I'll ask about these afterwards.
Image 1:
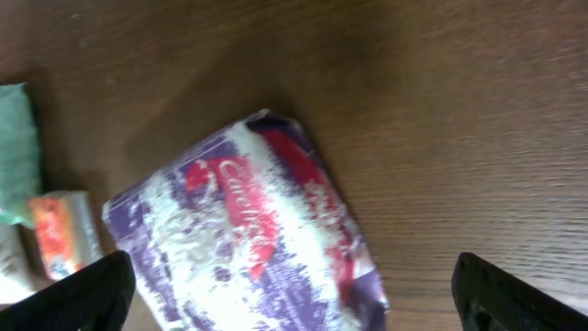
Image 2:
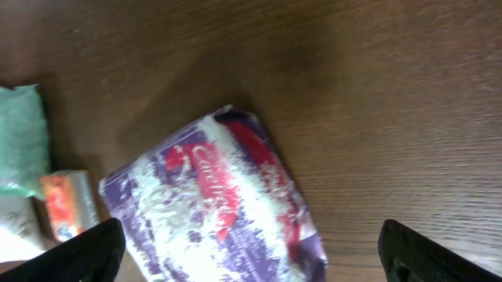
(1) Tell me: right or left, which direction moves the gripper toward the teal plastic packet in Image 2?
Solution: left
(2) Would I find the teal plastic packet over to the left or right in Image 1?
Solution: left
